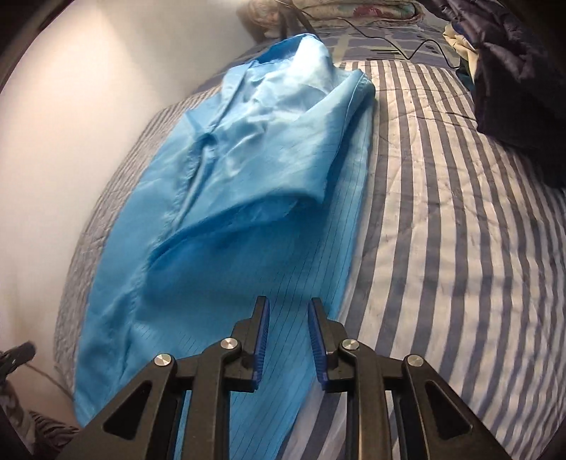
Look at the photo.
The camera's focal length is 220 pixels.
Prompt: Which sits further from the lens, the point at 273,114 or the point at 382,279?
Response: The point at 273,114.

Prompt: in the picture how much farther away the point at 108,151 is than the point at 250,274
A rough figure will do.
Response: 9 inches.

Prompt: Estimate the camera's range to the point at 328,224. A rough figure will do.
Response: 6 inches.

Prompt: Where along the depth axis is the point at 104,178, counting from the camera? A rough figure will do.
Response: 15 inches.

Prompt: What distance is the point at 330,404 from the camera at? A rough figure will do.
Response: 4 inches.

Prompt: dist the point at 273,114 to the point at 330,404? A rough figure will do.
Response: 11 inches.

